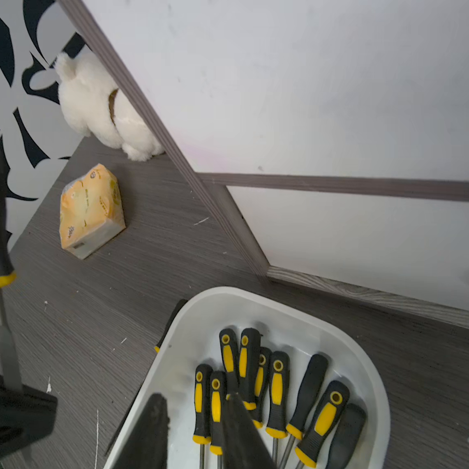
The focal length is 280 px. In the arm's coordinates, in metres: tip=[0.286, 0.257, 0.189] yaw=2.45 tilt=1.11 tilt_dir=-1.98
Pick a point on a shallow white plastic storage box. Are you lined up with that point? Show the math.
Shallow white plastic storage box: pixel (294, 333)
Going straight down, the gripper lands at: (303, 426)
Gap right in the picture ~ 0.011 m (as if seen from straight overhead; perspective puts the point's pixel left of the landing spot)
Gap up in the picture ~ 0.060 m
Picture right, in the arm's axes = (cos(yaw), sin(yaw)) = (cos(2.45), sin(2.45)) = (-0.770, 0.638)
Picture up, in the arm's axes = (-sin(yaw), cos(yaw)) = (-0.638, -0.770)
Move = gap right * picture right + gap up * picture up = 0.011 * (-0.770, 0.638) + 0.060 * (-0.638, -0.770) = (-0.047, -0.039) m
Goal = tip + move = (0.286, 0.257) + (-0.047, -0.039) = (0.239, 0.218) m
Length of the move = sqrt((-0.047)**2 + (-0.039)**2) = 0.061 m
Lined up (within 0.02 m)? 0.061 >= 0.02, so no
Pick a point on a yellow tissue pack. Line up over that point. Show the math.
Yellow tissue pack: pixel (91, 209)
Going straight down, the gripper lands at: (303, 426)
Gap right in the picture ~ -0.253 m
Gap up in the picture ~ 0.267 m
Picture right, in the arm's axes = (cos(yaw), sin(yaw)) = (cos(2.45), sin(2.45)) = (-0.770, 0.638)
Picture up, in the arm's axes = (-sin(yaw), cos(yaw)) = (-0.638, -0.770)
Move = gap right * picture right + gap up * picture up = -0.253 * (-0.770, 0.638) + 0.267 * (-0.638, -0.770) = (0.024, -0.367) m
Goal = tip + move = (0.286, 0.257) + (0.024, -0.367) = (0.310, -0.110) m
Length of the move = sqrt(0.024**2 + (-0.367)**2) = 0.368 m
Lined up already (within 0.02 m)? 0.368 >= 0.02, so no
